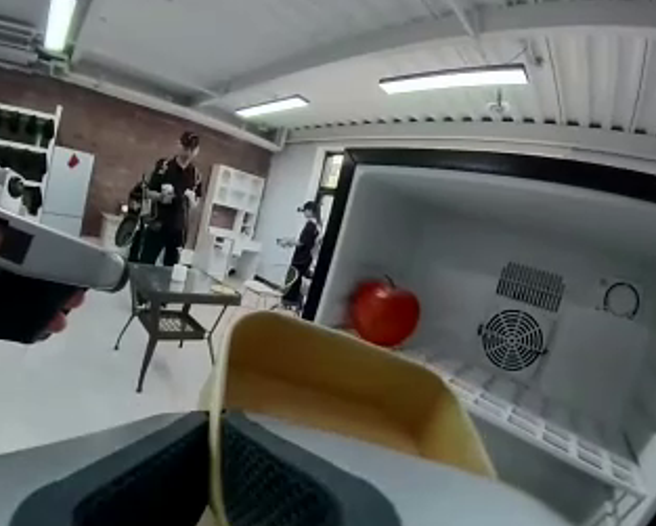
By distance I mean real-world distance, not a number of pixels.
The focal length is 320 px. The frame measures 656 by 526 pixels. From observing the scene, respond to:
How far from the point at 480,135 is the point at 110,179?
476.3 cm

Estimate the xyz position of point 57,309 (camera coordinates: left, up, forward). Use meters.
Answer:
(0.170, -0.033, 0.152)

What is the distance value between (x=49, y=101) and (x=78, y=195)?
55.61 inches

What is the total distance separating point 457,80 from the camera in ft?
7.362

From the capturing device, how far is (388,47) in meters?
2.316

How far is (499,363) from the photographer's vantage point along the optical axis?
0.434 metres

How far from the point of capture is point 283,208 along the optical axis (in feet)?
16.469

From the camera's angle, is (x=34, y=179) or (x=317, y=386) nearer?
(x=317, y=386)

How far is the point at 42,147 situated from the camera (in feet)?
8.305

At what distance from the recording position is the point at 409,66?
2828 millimetres

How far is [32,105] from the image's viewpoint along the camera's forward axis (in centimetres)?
254.0

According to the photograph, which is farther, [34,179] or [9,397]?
[34,179]

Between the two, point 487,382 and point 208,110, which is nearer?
point 487,382

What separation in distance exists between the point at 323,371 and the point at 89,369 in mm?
2083

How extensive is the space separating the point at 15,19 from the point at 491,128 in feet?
18.115

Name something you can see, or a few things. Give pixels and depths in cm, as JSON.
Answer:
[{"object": "container", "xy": [353, 384], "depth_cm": 17.4}]

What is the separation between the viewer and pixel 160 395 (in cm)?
164.1

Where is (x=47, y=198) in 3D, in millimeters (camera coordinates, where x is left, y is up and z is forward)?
(3237, 788, 2686)
